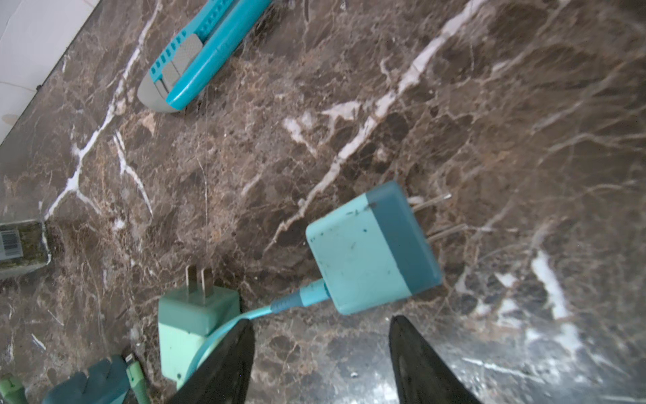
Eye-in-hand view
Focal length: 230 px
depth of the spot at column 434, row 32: 103 mm
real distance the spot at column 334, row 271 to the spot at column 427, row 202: 53 mm
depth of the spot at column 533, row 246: 94 mm
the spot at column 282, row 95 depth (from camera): 129 mm
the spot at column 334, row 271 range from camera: 96 mm
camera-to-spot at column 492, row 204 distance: 98 mm
